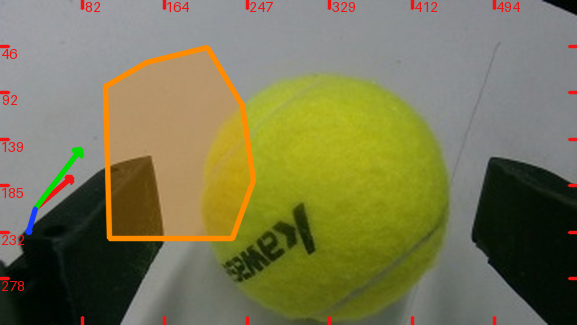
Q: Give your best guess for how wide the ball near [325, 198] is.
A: Best guess: 58 mm.
